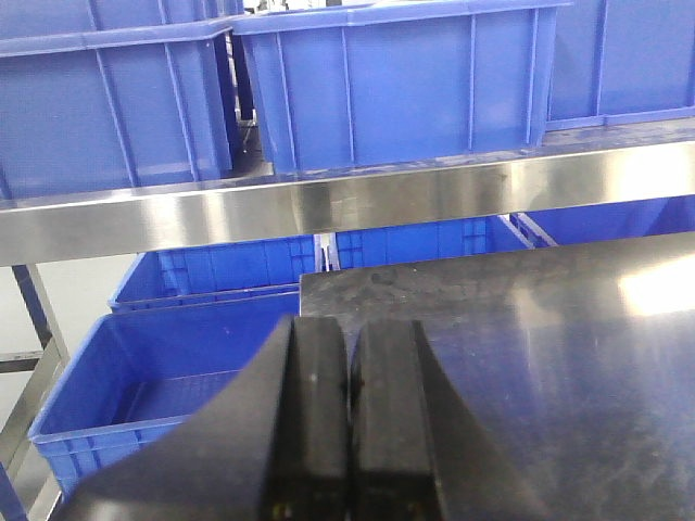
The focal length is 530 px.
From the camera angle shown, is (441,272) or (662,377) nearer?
(662,377)

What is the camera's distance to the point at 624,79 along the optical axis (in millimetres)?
690

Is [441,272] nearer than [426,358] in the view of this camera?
No

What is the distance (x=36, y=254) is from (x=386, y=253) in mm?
833

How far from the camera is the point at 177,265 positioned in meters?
1.258

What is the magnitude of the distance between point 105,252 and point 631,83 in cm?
66.5

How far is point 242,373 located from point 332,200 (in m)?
0.468

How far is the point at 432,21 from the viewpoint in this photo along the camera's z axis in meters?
0.551

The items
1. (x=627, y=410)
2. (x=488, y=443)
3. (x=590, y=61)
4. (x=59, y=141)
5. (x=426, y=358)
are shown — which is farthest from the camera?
(x=590, y=61)

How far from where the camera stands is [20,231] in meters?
0.543

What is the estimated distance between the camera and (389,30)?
1.812 ft

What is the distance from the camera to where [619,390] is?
0.388 metres

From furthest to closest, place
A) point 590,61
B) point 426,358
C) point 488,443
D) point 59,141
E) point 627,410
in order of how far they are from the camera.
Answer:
point 590,61 > point 59,141 > point 627,410 > point 426,358 > point 488,443

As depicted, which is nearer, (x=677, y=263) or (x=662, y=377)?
(x=662, y=377)

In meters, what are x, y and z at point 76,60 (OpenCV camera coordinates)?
(-0.252, -0.173, 0.527)

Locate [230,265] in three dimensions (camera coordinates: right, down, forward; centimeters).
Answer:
(-24.9, 6.7, 127.4)

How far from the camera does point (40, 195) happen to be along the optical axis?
57.3 centimetres

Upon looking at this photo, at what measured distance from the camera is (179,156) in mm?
577

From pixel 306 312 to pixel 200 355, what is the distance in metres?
0.581

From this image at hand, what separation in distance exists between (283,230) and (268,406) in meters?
0.490

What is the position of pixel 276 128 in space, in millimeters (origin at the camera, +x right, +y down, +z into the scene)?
(-65, -119, 587)

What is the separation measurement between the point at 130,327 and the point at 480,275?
27.29 inches

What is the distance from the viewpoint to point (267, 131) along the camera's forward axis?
598mm
